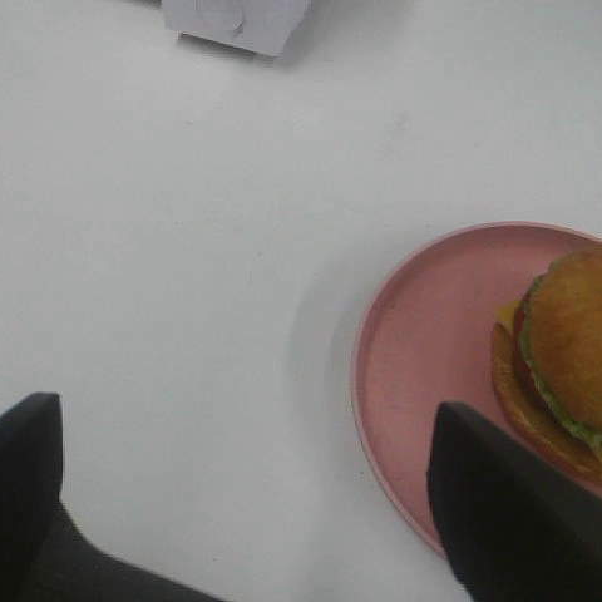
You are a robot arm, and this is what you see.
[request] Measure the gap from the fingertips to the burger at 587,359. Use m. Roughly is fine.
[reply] Looks like 0.21 metres.
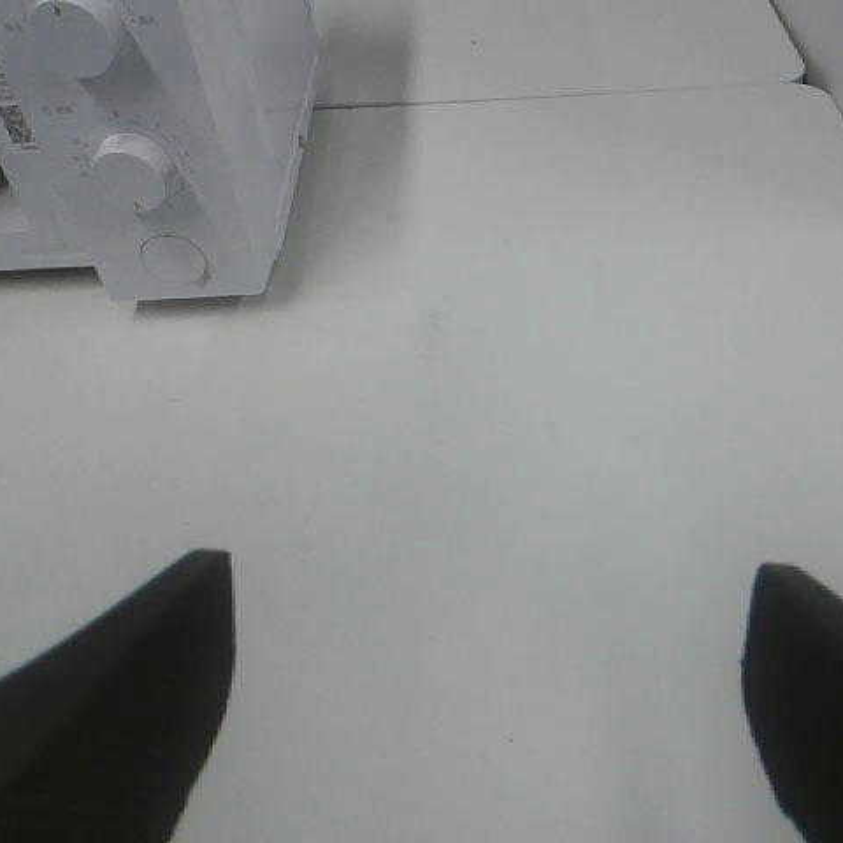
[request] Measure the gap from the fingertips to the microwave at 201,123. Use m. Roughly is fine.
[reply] Looks like 0.39 metres.
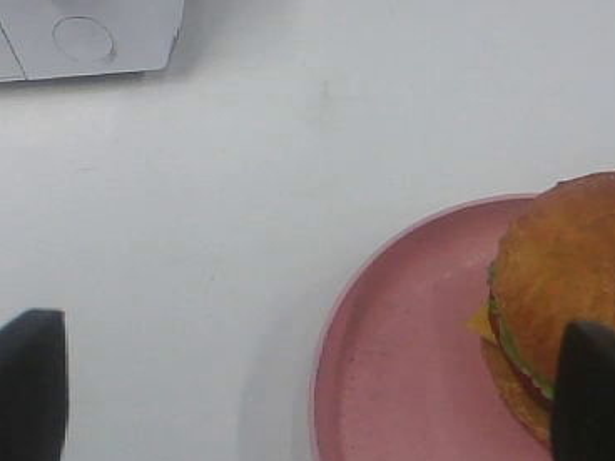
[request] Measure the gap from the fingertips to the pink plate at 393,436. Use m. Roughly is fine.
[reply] Looks like 0.25 metres.
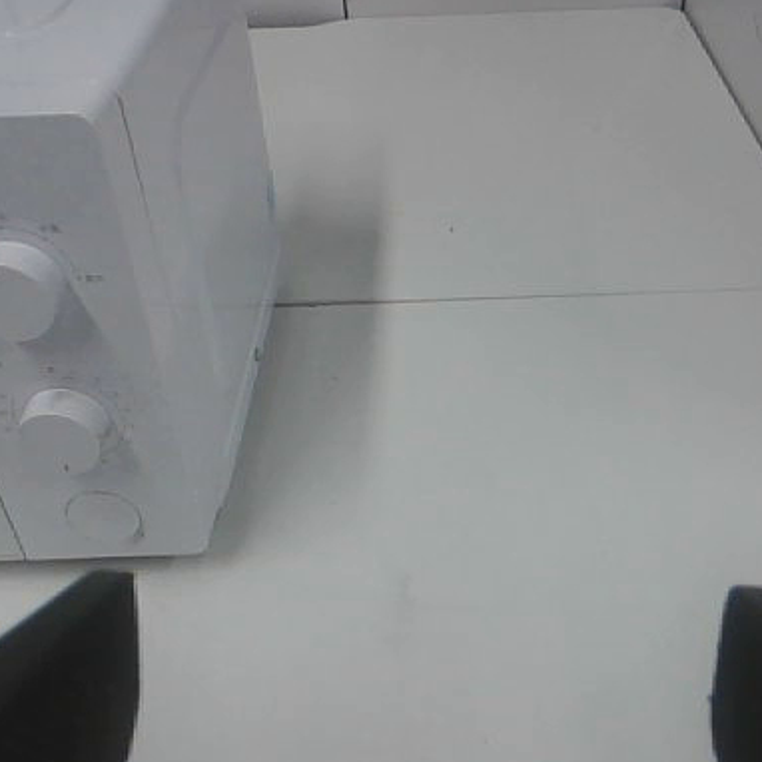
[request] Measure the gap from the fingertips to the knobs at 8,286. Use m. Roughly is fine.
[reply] Looks like 0.32 metres.
